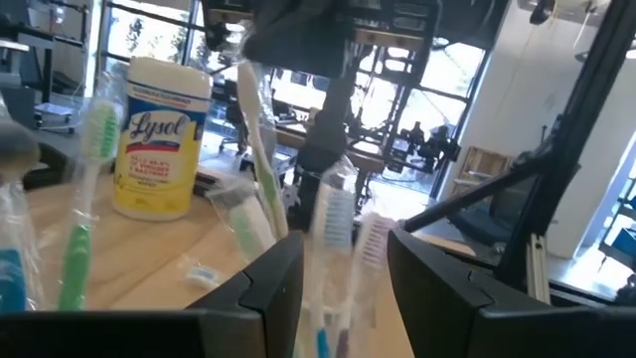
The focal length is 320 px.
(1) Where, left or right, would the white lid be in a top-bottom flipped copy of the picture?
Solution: left
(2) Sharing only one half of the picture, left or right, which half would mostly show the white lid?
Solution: left
